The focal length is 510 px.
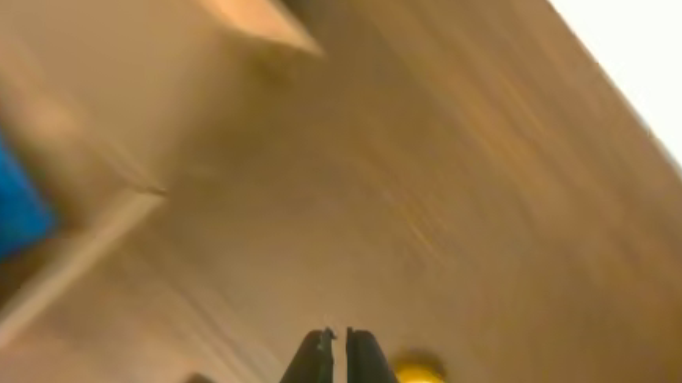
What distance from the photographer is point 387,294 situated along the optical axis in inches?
16.05

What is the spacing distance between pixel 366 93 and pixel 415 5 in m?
0.088

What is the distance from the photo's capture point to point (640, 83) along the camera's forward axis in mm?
468

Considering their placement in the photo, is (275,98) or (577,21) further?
(577,21)

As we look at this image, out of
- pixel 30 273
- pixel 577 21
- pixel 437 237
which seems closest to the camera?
pixel 30 273

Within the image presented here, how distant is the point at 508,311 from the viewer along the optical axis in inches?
17.14

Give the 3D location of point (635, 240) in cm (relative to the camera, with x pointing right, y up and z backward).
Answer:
(27.3, -4.6, -47.1)

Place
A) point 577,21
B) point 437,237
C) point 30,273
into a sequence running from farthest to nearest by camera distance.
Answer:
point 577,21 > point 437,237 > point 30,273

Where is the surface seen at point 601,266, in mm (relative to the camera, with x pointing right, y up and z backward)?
(235, -67, -460)

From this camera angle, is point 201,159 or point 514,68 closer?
point 201,159

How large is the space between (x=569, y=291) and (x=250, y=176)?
295 mm

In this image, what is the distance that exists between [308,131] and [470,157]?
0.140m

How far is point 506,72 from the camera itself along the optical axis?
0.440m

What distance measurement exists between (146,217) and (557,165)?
344 millimetres

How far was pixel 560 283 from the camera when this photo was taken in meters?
0.449

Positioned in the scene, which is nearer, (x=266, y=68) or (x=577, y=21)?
(x=266, y=68)

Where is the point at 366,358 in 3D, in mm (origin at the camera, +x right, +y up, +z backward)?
(4, -26, -80)

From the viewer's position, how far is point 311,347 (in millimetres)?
86

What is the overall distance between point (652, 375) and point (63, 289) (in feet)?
1.647

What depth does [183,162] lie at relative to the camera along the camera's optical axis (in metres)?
0.370

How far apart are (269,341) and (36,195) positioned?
0.191 metres

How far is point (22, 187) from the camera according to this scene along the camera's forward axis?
1.122 feet

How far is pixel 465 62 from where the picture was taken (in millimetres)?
430
